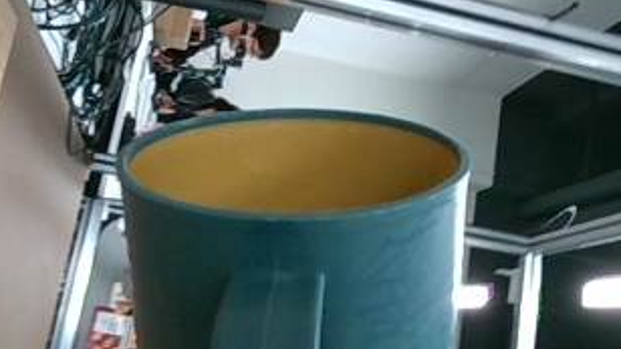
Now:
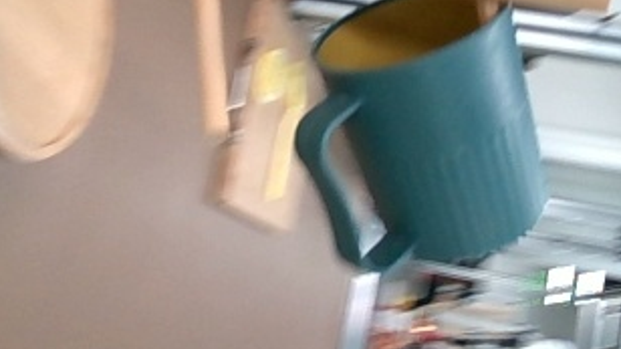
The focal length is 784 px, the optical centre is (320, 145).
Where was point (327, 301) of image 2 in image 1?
[25, 299]
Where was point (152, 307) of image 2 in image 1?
out of view
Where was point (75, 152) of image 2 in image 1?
out of view
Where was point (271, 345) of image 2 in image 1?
out of view
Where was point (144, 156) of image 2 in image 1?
out of view
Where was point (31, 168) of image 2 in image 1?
out of view
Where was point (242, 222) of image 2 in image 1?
out of view
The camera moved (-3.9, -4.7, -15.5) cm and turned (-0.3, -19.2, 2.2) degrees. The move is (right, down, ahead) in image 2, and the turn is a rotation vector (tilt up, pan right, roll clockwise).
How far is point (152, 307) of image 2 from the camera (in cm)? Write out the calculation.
In image 1: out of view, so can't triangulate
Depth ≈ 69.3 cm
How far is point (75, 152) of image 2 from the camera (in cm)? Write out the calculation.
In image 1: out of view, so can't triangulate
Depth ≈ 50.7 cm
